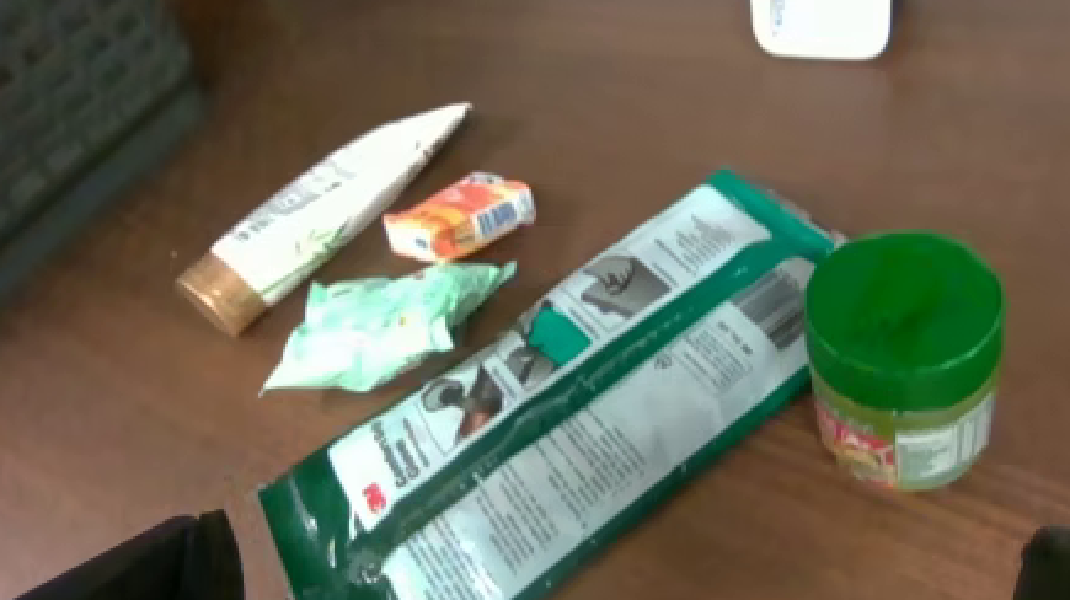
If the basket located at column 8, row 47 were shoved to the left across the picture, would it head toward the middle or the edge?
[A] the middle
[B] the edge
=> B
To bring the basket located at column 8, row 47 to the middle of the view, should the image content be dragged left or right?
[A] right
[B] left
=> A
